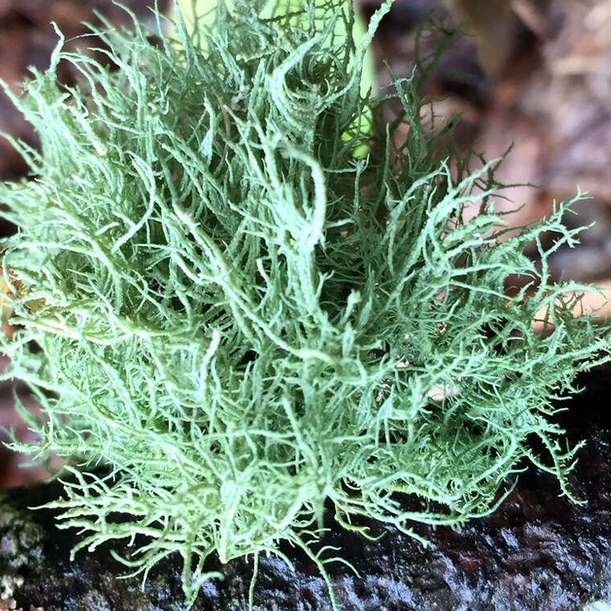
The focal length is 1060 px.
Of the spot at pixel x=550, y=38 and the spot at pixel x=587, y=357, which lies nearer to the camera? Reply in plain English.
Of the spot at pixel x=550, y=38 and the spot at pixel x=587, y=357, the shallower in depth is the spot at pixel x=587, y=357.
Of the spot at pixel x=460, y=101 and the spot at pixel x=497, y=482, which lies nearer to the camera? Reply in plain English.
Of the spot at pixel x=460, y=101 and the spot at pixel x=497, y=482, the shallower in depth is the spot at pixel x=497, y=482.
How far is the spot at pixel x=497, y=482 to the spot at pixel x=550, y=38 in cm? Roughly is fine. Reply in plain English.
The distance separating the spot at pixel x=497, y=482 and the spot at pixel x=550, y=38 is roughly 10 cm.
Where along the depth axis is the pale green lichen clump, counting from the camera in cm? Roughly is fine. Reply in plain English.
The z-distance from the camera to the pale green lichen clump is 9 cm.
What is the Euclidean distance between the spot at pixel x=460, y=101 and the pale green lichen clump @ x=271, y=293 in cm? Roughly is fine. Reply in plain English.
The spot at pixel x=460, y=101 and the pale green lichen clump @ x=271, y=293 sit about 10 cm from each other.
